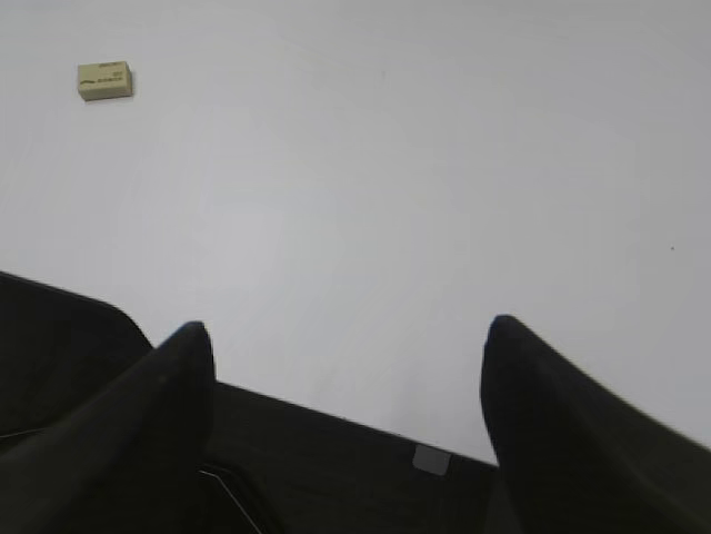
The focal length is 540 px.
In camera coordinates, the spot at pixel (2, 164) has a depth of 34.4 centimeters.
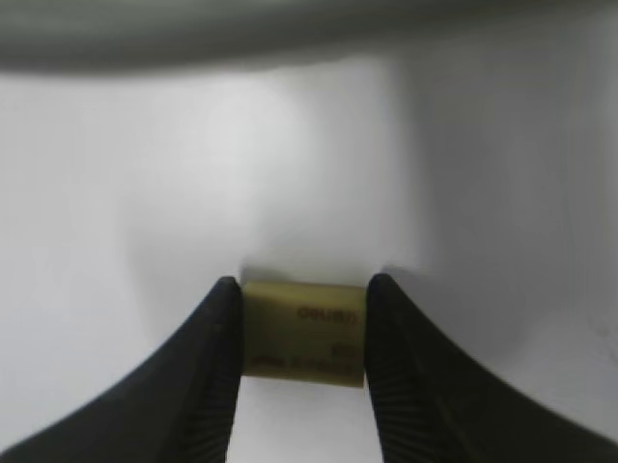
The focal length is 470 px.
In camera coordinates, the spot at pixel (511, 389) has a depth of 7.3 centimeters.
